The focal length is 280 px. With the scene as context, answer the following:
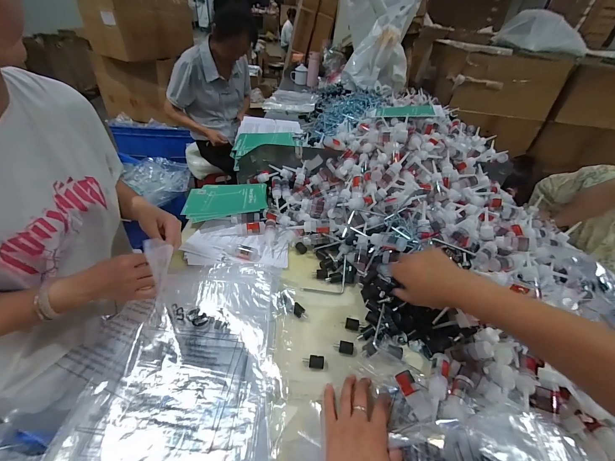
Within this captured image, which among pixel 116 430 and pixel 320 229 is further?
pixel 320 229

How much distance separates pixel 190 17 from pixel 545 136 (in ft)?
7.604

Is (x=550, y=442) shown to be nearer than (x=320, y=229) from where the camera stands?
Yes

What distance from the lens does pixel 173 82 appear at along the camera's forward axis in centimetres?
126.6

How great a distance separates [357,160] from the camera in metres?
0.768

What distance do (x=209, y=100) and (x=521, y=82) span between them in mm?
1521

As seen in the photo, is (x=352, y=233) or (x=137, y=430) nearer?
(x=137, y=430)

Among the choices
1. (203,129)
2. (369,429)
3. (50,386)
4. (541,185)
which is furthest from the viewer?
(203,129)

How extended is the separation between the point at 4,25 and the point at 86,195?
260 millimetres

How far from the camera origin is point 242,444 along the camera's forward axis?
1.214 ft

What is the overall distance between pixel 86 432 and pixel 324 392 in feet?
1.062

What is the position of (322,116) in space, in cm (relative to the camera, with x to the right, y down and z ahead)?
(6.2, -46.4, 114.0)

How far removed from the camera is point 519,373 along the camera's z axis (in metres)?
0.427

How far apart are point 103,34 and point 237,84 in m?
1.002

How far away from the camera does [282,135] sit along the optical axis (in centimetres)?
93.3

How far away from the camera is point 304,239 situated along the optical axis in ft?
2.152

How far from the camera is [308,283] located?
58.1 centimetres

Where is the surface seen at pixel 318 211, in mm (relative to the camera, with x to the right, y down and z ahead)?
(27, -48, 708)

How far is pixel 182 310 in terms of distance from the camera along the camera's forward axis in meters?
0.514

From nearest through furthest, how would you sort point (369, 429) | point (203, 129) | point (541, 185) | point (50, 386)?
point (369, 429) → point (50, 386) → point (541, 185) → point (203, 129)

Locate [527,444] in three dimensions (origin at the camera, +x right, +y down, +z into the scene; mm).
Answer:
(296, 288, 377)

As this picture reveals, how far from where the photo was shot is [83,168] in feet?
1.750

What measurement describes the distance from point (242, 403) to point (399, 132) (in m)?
0.712
